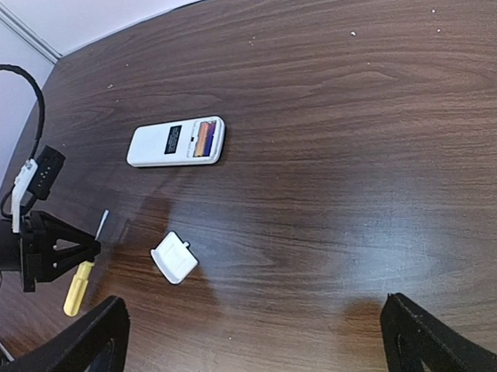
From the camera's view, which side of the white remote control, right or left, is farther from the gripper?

left

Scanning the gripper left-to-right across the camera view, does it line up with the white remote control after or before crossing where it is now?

before

